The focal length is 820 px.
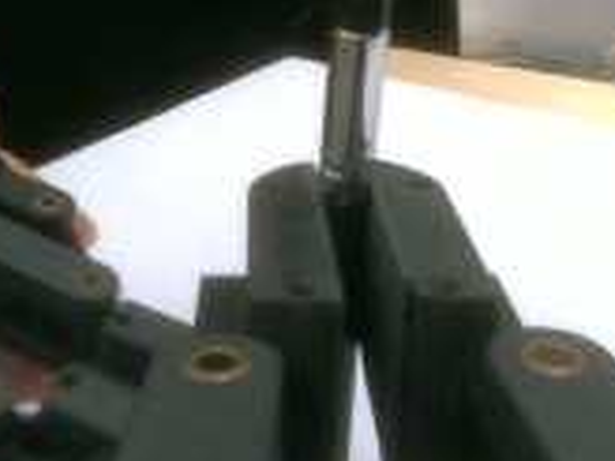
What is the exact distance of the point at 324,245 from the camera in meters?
0.09

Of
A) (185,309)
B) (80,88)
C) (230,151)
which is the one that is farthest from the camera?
(80,88)

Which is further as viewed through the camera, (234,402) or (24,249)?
(24,249)

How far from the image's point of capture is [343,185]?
0.10 meters

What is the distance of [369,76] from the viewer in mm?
95

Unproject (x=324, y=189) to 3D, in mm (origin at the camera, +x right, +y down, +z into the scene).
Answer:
(2, -5, 104)

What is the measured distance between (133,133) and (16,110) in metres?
0.68

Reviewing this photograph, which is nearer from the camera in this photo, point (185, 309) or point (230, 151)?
point (185, 309)

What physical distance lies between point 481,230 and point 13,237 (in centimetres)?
26.9

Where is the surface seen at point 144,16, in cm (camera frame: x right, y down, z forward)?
(-26.0, -34.0, 126.5)

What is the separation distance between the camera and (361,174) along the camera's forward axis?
10.3 cm

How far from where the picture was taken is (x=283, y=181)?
10.6cm

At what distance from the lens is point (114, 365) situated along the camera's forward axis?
140 millimetres

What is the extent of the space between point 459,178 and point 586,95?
16.6cm

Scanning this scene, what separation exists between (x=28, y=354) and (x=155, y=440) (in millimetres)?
100

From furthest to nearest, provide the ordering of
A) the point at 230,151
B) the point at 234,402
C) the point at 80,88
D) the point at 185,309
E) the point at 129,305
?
the point at 80,88 > the point at 230,151 > the point at 185,309 > the point at 129,305 > the point at 234,402

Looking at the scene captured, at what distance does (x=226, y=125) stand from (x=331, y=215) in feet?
1.46

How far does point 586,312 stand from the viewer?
12.55 inches

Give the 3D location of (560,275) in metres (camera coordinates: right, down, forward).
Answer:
(0.103, 0.018, 0.341)

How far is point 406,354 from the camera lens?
0.264 ft

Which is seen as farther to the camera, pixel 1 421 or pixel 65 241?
pixel 65 241

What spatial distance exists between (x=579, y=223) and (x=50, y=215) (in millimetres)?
279

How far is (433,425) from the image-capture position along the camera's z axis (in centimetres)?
8.2
